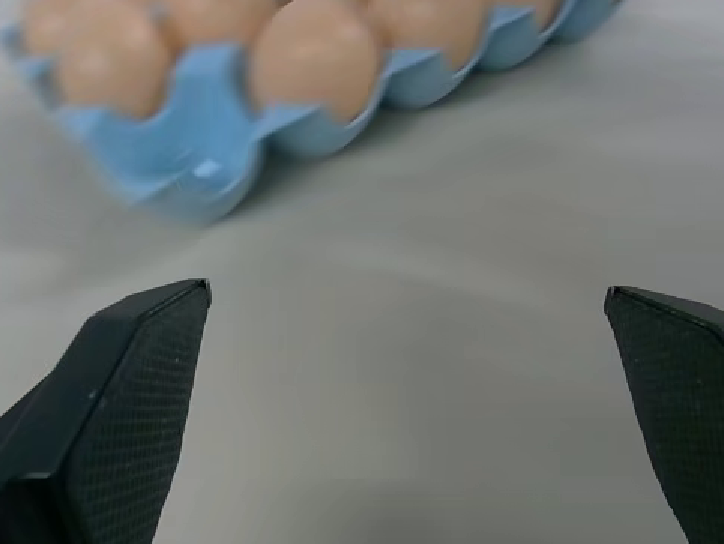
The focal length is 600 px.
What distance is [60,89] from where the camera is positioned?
0.626 feet

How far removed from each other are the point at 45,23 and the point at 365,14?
0.113m

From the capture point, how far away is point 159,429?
79 millimetres

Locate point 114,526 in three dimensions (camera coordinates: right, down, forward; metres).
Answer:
(-0.028, 0.028, 0.066)

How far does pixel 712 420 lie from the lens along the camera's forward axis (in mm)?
72

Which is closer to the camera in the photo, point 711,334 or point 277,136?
point 711,334

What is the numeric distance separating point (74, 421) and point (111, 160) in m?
0.133

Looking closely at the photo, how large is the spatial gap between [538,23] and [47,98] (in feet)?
0.580

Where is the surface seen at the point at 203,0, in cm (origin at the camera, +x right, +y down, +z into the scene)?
(-5.3, -9.1, 19.6)

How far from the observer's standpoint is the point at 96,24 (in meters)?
0.187

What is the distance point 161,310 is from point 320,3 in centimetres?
13.4

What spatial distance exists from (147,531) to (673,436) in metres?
0.071

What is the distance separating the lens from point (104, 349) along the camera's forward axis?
6.9 cm

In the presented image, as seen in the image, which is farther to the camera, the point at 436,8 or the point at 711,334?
the point at 436,8

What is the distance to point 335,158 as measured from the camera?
0.218 meters

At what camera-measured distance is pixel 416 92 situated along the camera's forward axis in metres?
0.211

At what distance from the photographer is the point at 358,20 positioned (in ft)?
0.602

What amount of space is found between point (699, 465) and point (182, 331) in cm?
7.4

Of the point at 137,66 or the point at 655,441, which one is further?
the point at 137,66

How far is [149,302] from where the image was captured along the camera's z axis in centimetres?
8.4

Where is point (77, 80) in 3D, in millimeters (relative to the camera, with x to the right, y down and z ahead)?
(-90, -61, 185)
